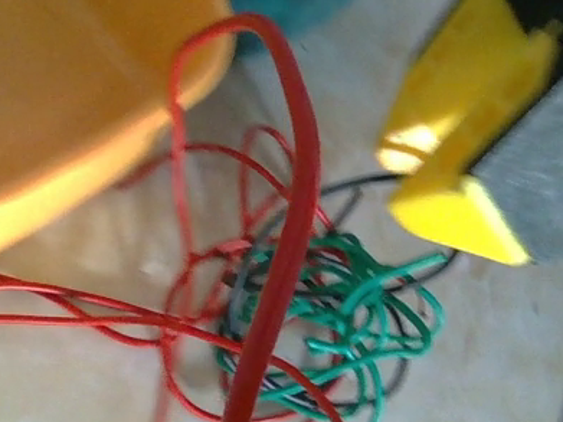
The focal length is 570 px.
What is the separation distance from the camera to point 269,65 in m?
0.307

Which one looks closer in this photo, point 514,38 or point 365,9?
point 514,38

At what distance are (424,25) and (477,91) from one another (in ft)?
0.687

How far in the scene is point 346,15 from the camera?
0.354 meters

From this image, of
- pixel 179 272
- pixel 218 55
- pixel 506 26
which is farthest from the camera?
pixel 179 272

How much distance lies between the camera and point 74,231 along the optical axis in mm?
219

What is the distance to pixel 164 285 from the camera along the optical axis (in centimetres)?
22.5

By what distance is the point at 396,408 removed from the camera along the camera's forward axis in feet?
0.802

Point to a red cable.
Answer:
[275,242]

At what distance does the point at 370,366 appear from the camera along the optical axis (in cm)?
23.0

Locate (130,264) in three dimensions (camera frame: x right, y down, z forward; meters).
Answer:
(-0.061, 0.021, 0.223)

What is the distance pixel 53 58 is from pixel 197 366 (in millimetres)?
150

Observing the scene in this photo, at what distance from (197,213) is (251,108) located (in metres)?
0.069

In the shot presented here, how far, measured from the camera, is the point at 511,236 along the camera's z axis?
15.1 centimetres

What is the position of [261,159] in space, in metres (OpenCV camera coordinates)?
(-0.010, -0.024, 0.276)

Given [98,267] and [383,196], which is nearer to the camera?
[98,267]

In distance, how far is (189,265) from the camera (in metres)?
0.232

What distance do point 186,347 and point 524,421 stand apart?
6.55 inches
